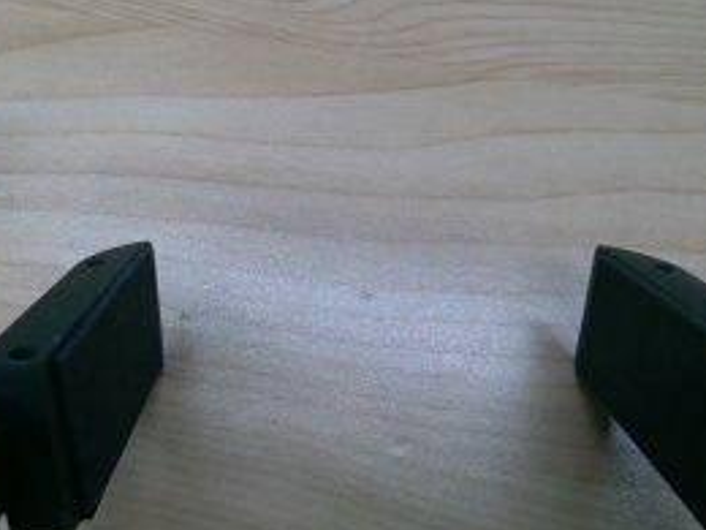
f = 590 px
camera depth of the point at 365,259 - 11.3 cm
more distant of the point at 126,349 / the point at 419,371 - the point at 419,371
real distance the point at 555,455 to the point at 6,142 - 12.3 cm
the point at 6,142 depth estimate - 12.1 cm
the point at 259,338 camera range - 10.4 cm
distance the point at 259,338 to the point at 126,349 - 3.5 cm
